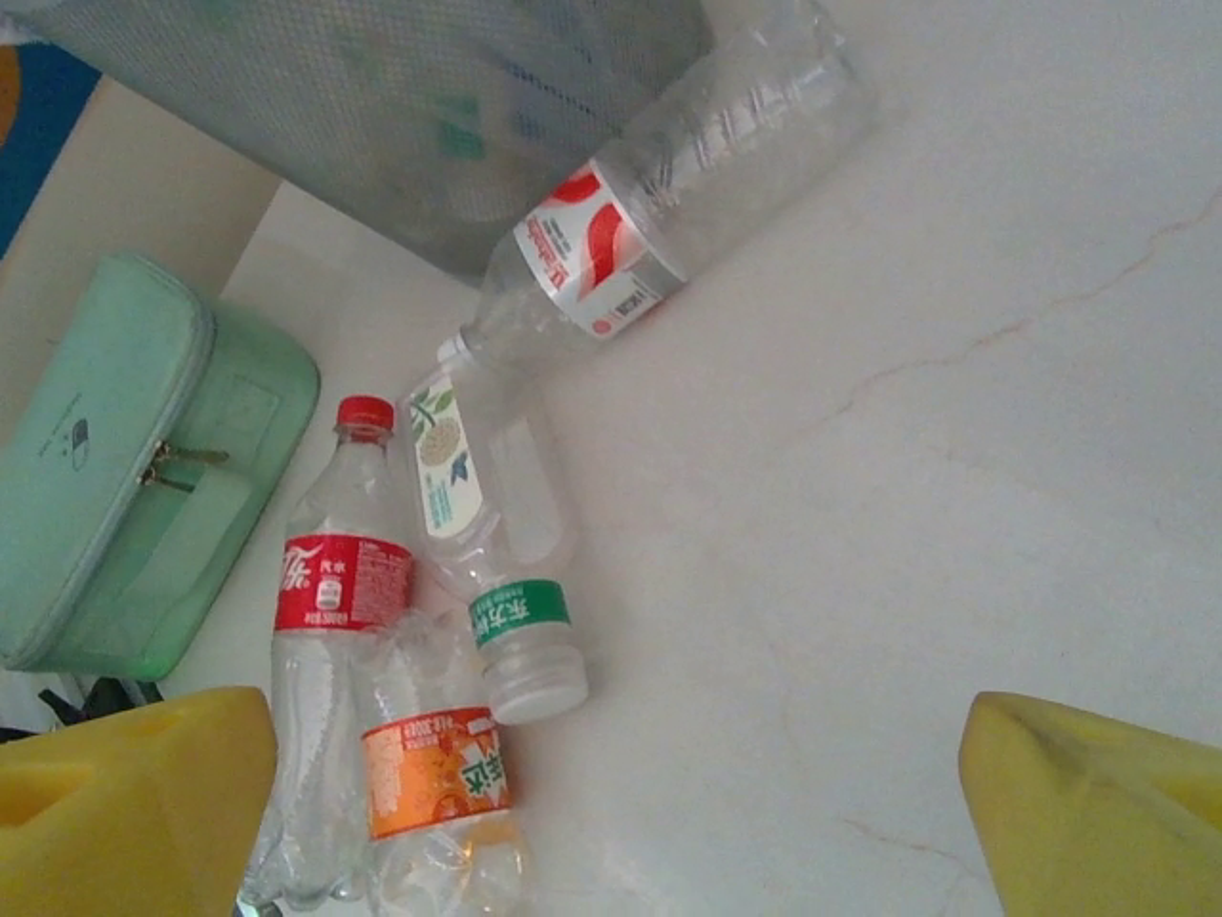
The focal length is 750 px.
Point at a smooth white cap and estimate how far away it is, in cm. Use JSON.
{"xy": [541, 682], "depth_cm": 28.4}
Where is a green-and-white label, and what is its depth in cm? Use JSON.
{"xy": [524, 602], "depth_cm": 29.7}
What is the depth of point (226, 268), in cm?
68.1
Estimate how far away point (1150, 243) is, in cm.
25.1
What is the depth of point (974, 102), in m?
0.30
